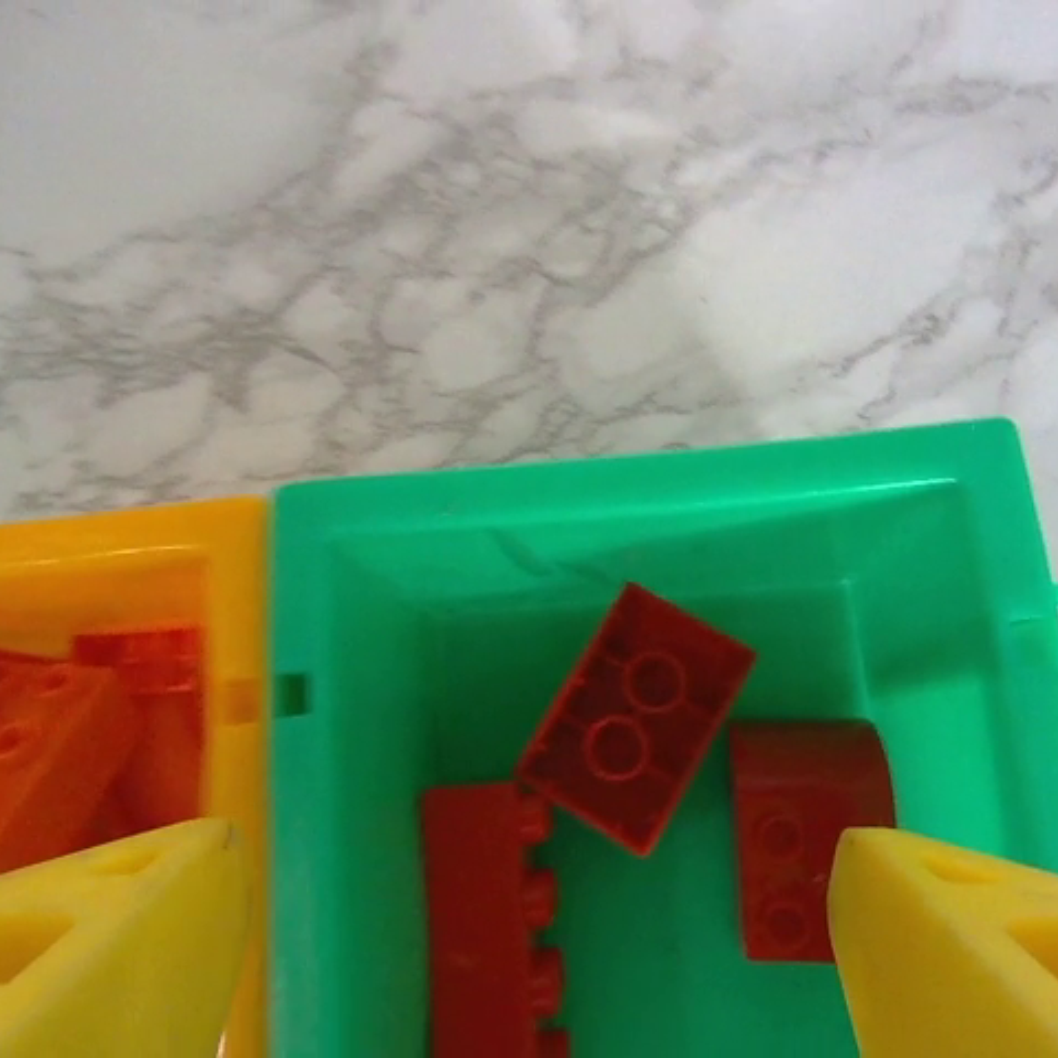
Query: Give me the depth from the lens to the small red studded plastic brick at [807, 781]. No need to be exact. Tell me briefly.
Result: Roughly 18 cm.
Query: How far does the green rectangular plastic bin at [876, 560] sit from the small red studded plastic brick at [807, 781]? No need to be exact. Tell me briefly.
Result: Estimated: 5 cm.
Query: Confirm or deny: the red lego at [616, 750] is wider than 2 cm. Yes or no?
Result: Yes
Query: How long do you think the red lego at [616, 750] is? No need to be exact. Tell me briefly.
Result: Probably 5 cm.
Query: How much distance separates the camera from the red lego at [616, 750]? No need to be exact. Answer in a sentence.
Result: The red lego at [616, 750] sits about 18 cm away.
